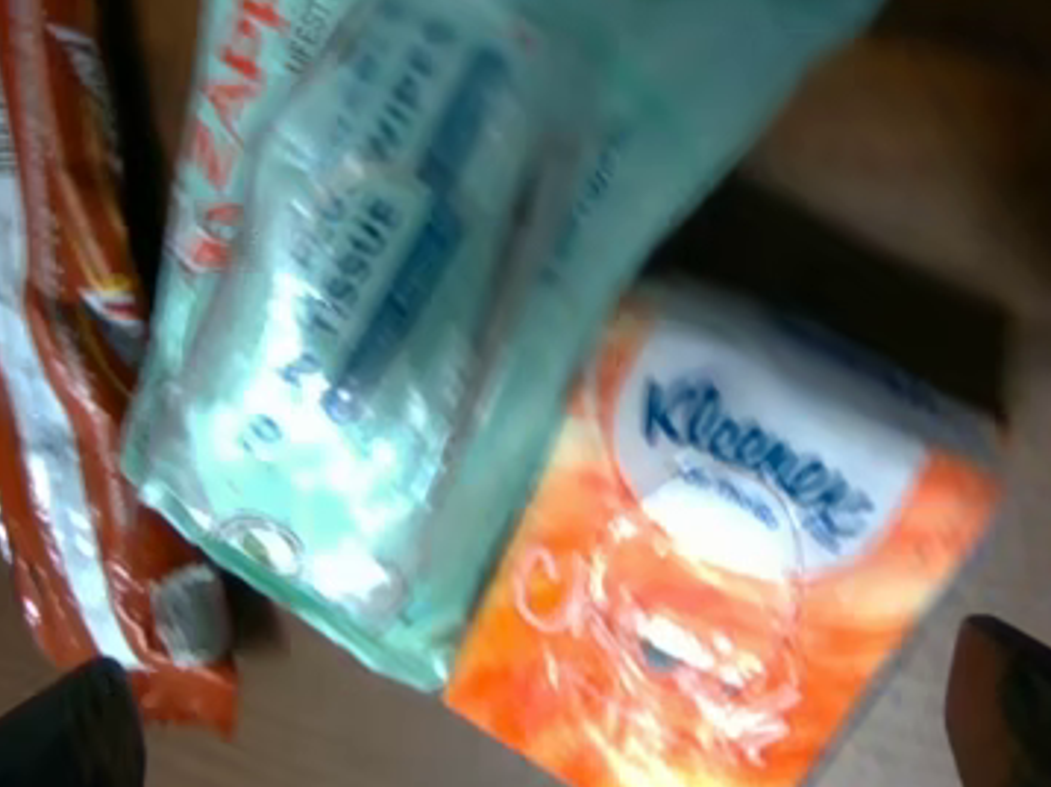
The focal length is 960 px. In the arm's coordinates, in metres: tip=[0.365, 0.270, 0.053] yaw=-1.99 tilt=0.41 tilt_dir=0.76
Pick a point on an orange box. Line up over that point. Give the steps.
Orange box: at (750, 524)
Spot straight below the gripper: (613, 578)
Gap right in the picture ≈ 0.017 m
Gap up in the picture ≈ 0.011 m
Picture right, in the arm's axes = (cos(yaw), sin(yaw)) = (cos(-1.99), sin(-1.99)) = (-0.407, -0.913)
Picture up, in the arm's axes = (-sin(yaw), cos(yaw)) = (0.913, -0.407)
Move = gap right × picture right + gap up × picture up = 0.017 × (-0.407, -0.913) + 0.011 × (0.913, -0.407) = (0.003, -0.020) m
Target = tip + move = (0.365, 0.270) + (0.003, -0.020) = (0.368, 0.250) m
Distance to move = √(0.003² + (-0.020)²) = 0.02022 m
Lined up to begin with (within 0.02 m)? 0.02022 ≥ 0.02, so no
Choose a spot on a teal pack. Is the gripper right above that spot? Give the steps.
Teal pack: at (509, 45)
Spot straight below the gripper: (613, 578)
Gap right in the picture ≈ -0.011 m
Gap up in the picture ≈ 0.065 m
Picture right, in the arm's axes = (cos(yaw), sin(yaw)) = (cos(-1.99), sin(-1.99)) = (-0.407, -0.913)
Picture up, in the arm's axes = (-sin(yaw), cos(yaw)) = (0.913, -0.407)
Move = gap right × picture right + gap up × picture up = -0.011 × (-0.407, -0.913) + 0.065 × (0.913, -0.407) = (0.064, -0.016) m
Target = tip + move = (0.365, 0.270) + (0.064, -0.016) = (0.429, 0.254) m
Distance to move = √(0.064² + (-0.016)²) = 0.066 m
Lined up (within 0.02 m)? 0.066 ≥ 0.02, so no
